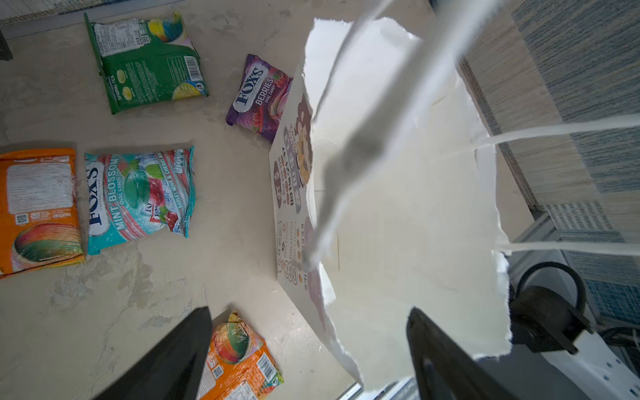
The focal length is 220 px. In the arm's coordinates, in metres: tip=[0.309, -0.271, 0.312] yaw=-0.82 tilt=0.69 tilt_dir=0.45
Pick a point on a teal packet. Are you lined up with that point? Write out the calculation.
Teal packet: at (141, 186)
Going straight down, the gripper lands at: (263, 260)
Gap right in the image ≈ -0.170 m
Gap up in the image ≈ 0.100 m
Image right, in the arm's axes = (cos(yaw), sin(yaw)) = (cos(-0.82), sin(-0.82)) = (0.682, -0.731)
Image up, in the arm's axes = (-sin(yaw), cos(yaw)) = (0.731, 0.682)
Move = gap right * image right + gap up * image up = -0.170 * (0.682, -0.731) + 0.100 * (0.731, 0.682) = (-0.043, 0.192) m
Goal = tip + move = (0.309, -0.271) + (-0.043, 0.192) = (0.266, -0.079) m
Distance to move = sqrt((-0.043)^2 + 0.192^2) = 0.197 m
Lined up (within 0.02 m)? 0.197 >= 0.02, so no
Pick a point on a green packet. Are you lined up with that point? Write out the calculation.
Green packet: at (147, 59)
Going straight down, the gripper lands at: (263, 260)
Gap right in the image ≈ -0.185 m
Gap up in the image ≈ 0.288 m
Image right, in the arm's axes = (cos(yaw), sin(yaw)) = (cos(-0.82), sin(-0.82)) = (0.682, -0.731)
Image up, in the arm's axes = (-sin(yaw), cos(yaw)) = (0.731, 0.682)
Move = gap right * image right + gap up * image up = -0.185 * (0.682, -0.731) + 0.288 * (0.731, 0.682) = (0.084, 0.332) m
Goal = tip + move = (0.309, -0.271) + (0.084, 0.332) = (0.393, 0.061) m
Distance to move = sqrt(0.084^2 + 0.332^2) = 0.342 m
Lined up (within 0.02 m)? 0.342 >= 0.02, so no
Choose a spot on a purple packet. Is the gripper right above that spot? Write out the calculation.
Purple packet: at (256, 110)
Going straight down, the gripper lands at: (263, 260)
Gap right in the image ≈ -0.020 m
Gap up in the image ≈ 0.232 m
Image right, in the arm's axes = (cos(yaw), sin(yaw)) = (cos(-0.82), sin(-0.82)) = (0.682, -0.731)
Image up, in the arm's axes = (-sin(yaw), cos(yaw)) = (0.731, 0.682)
Move = gap right * image right + gap up * image up = -0.020 * (0.682, -0.731) + 0.232 * (0.731, 0.682) = (0.156, 0.173) m
Goal = tip + move = (0.309, -0.271) + (0.156, 0.173) = (0.465, -0.098) m
Distance to move = sqrt(0.156^2 + 0.173^2) = 0.233 m
Lined up (within 0.02 m)? 0.233 >= 0.02, so no
